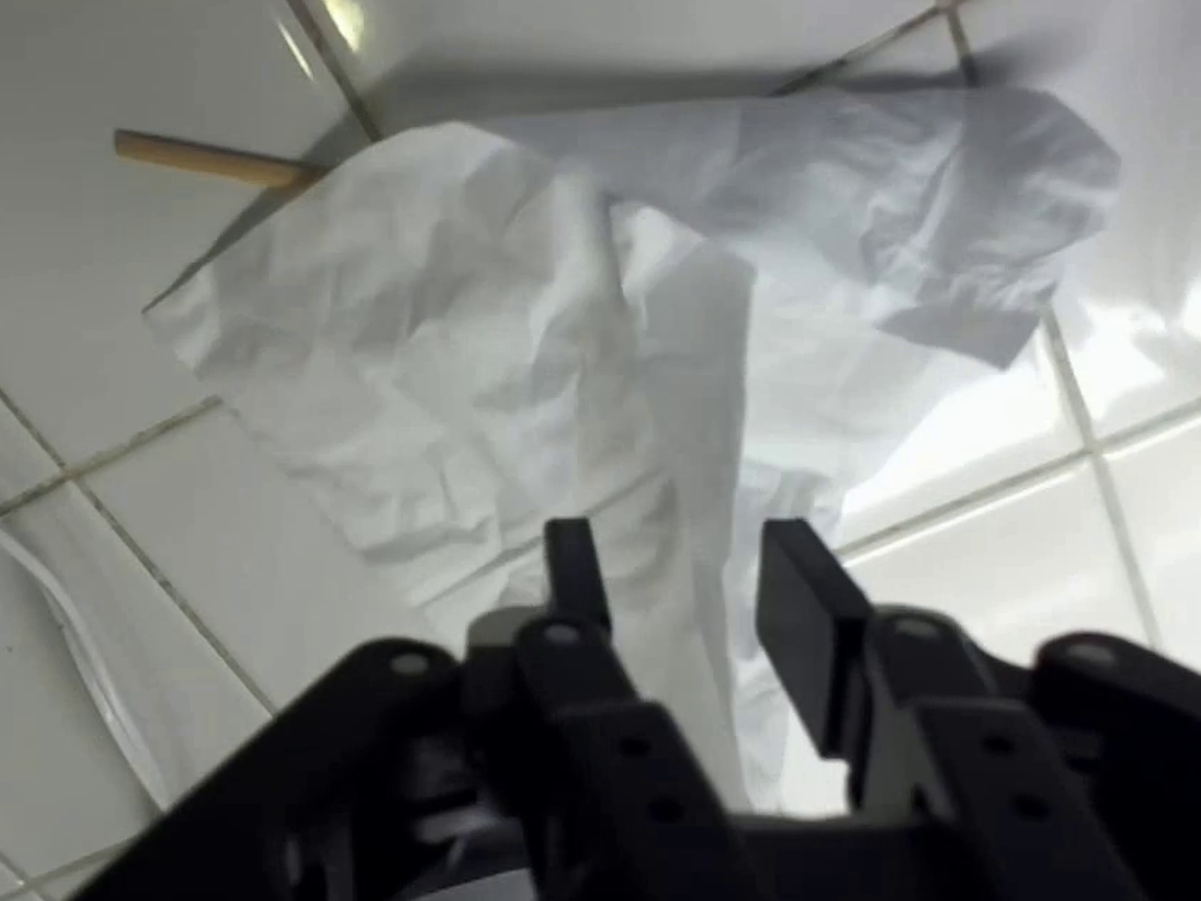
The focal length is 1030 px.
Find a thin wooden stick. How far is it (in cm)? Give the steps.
Position in the image: (152, 148)
Edge pixels: (114, 142), (315, 181)
Size in pixels = √((315 − 114)² + (181 − 142)²) = 205 px
Real size ≈ 4.3 cm
Distance from the camera = focal length × real size ÷ size in pixels = 1030 × 4.3 ÷ 205 = 21.6 cm
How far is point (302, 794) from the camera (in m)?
0.097
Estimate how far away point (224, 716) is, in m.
0.301
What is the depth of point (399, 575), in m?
0.272
